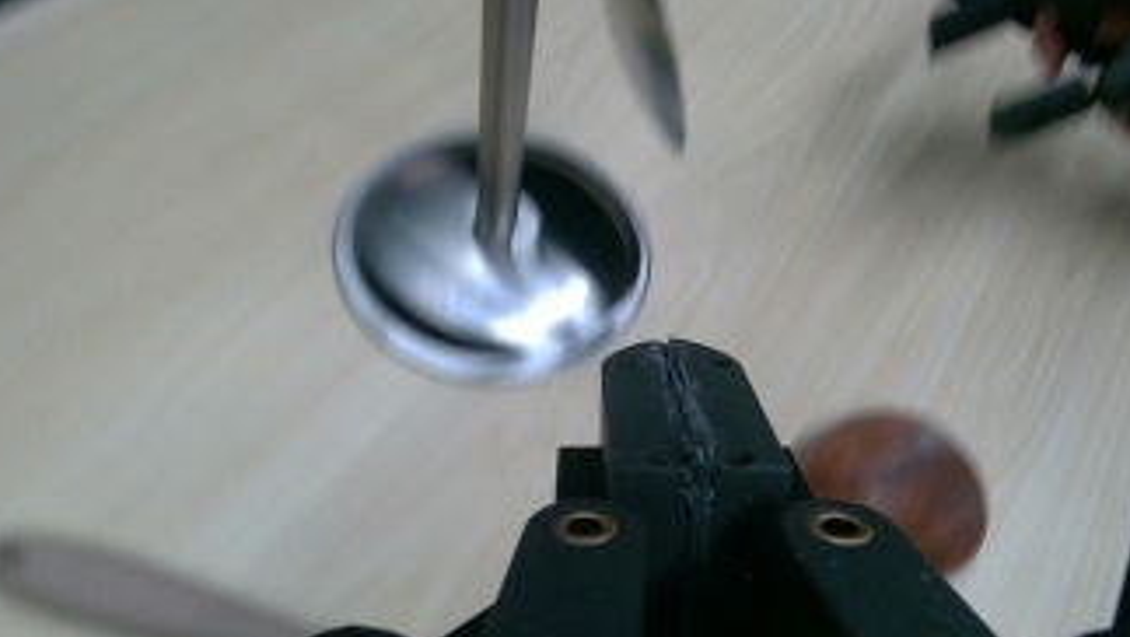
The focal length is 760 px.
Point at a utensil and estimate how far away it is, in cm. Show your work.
Position in the image: (64, 575)
Edge pixels: (135, 630), (154, 567)
Span in pixels = √((154 − 135)² + (630 − 567)²) = 66 px
True span ≈ 2.1 cm
Distance = focal length × true span / span in pixels = 760 × 2.1 / 66 = 24.2 cm
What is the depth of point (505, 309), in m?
0.342
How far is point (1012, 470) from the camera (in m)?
0.349
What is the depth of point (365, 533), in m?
0.287
